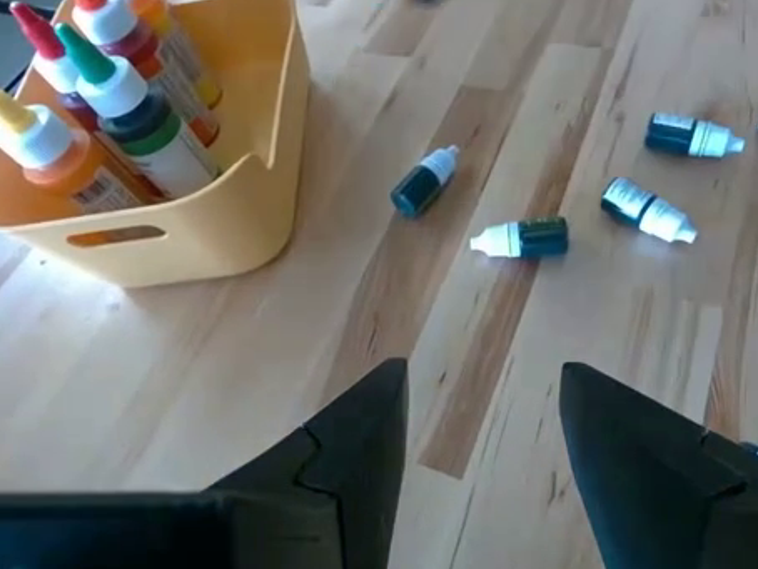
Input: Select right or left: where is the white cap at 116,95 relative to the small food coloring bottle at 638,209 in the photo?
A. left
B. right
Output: A
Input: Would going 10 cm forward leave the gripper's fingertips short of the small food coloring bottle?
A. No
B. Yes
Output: B
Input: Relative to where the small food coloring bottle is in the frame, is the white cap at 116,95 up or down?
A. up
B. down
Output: A
